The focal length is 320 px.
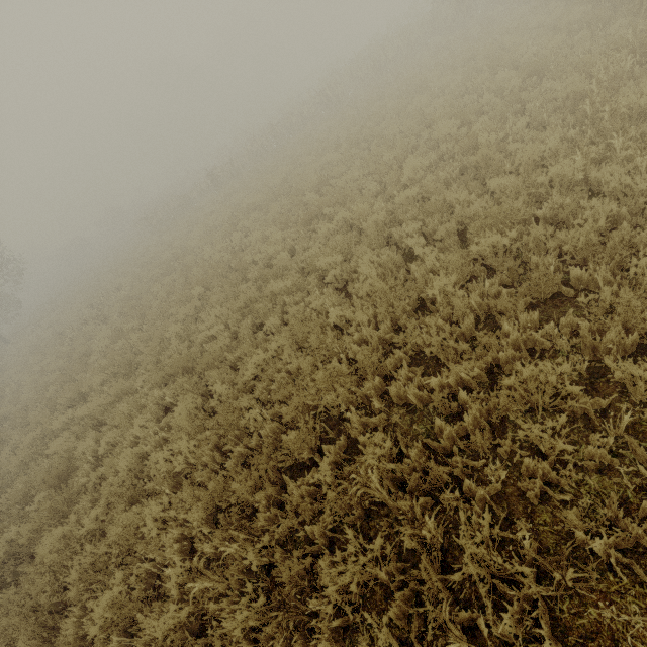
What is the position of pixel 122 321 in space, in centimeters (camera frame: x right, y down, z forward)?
(-774, -6, 1248)

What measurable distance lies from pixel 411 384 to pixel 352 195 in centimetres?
734

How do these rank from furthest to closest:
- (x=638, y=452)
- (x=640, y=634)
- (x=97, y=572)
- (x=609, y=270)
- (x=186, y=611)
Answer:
1. (x=97, y=572)
2. (x=609, y=270)
3. (x=186, y=611)
4. (x=638, y=452)
5. (x=640, y=634)

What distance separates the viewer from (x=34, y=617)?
4516 mm

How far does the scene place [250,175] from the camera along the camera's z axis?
22.4 meters

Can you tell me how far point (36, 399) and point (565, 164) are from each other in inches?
653

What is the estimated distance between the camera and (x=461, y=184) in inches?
303

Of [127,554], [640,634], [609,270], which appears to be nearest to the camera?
[640,634]

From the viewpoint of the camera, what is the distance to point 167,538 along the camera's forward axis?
4.64 meters

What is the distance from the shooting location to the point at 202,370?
24.7 ft

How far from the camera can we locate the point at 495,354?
13.2ft

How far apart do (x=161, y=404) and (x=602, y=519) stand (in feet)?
26.2

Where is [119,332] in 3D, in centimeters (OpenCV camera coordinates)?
(-768, 32, 1220)

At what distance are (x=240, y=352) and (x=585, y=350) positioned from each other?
229 inches

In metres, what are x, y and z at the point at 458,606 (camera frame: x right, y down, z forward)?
(1.10, 2.29, 2.62)

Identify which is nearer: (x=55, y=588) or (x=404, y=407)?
(x=404, y=407)

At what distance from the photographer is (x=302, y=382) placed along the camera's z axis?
5238 mm

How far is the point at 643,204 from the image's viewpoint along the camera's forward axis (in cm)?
433

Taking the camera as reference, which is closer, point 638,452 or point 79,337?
point 638,452

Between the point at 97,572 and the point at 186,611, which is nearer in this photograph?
the point at 186,611

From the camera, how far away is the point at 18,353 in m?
21.7

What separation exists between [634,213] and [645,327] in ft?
7.24
